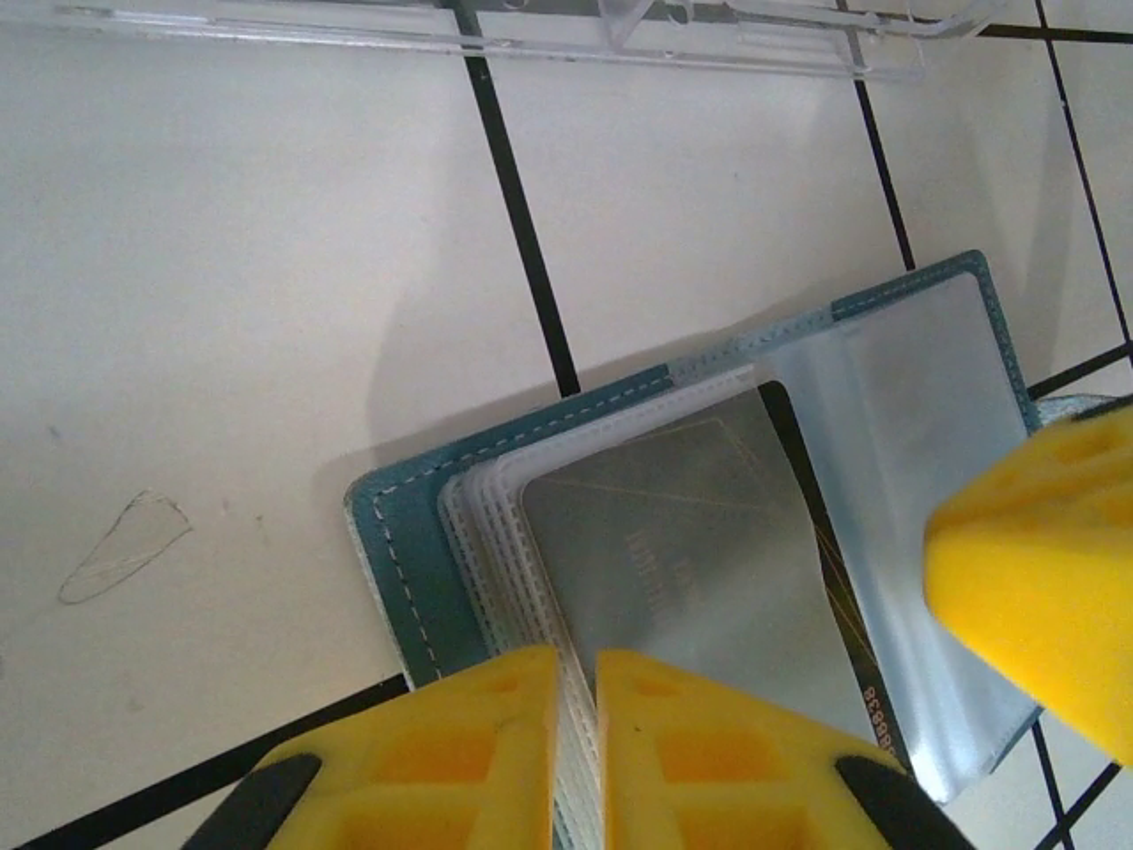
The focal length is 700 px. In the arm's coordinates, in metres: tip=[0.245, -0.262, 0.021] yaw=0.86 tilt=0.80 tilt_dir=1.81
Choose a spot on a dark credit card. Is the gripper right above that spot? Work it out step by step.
Dark credit card: at (700, 551)
Where the gripper would land: (527, 668)
Error right in the image: about 0.025 m
Error up in the image: about 0.017 m
Image right, in the arm's axes = (cos(yaw), sin(yaw)) = (cos(0.86), sin(0.86)) = (0.652, 0.758)
Image up, in the arm's axes = (-sin(yaw), cos(yaw)) = (-0.758, 0.652)
Move = error right * image right + error up * image up = 0.025 * (0.652, 0.758) + 0.017 * (-0.758, 0.652) = (0.003, 0.030) m
Target = tip + move = (0.245, -0.262) + (0.003, 0.030) = (0.248, -0.232) m
Length of the move = sqrt(0.003^2 + 0.030^2) = 0.030 m
Lined up (within 0.02 m)? 0.030 >= 0.02, so no
